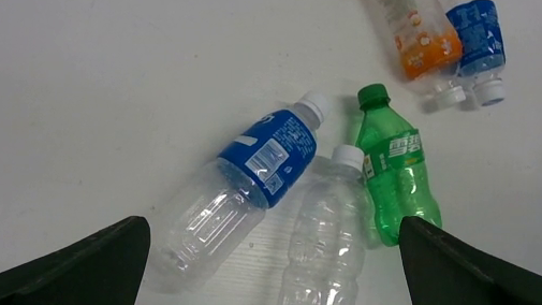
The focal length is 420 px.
Scanning the image from left to right, is the green bottle located at (395, 168) passed before the blue-labelled bottle located at (196, 229)? no
In photo terms, if a rope tied to the orange bottle located at (428, 43) is pulled leftwards, does the orange bottle located at (428, 43) move toward the centre or away from the centre? toward the centre
Relative to the gripper, which way, right or left in the camera view, is the blue-labelled bottle located at (196, 229)'s sideways misalignment? left
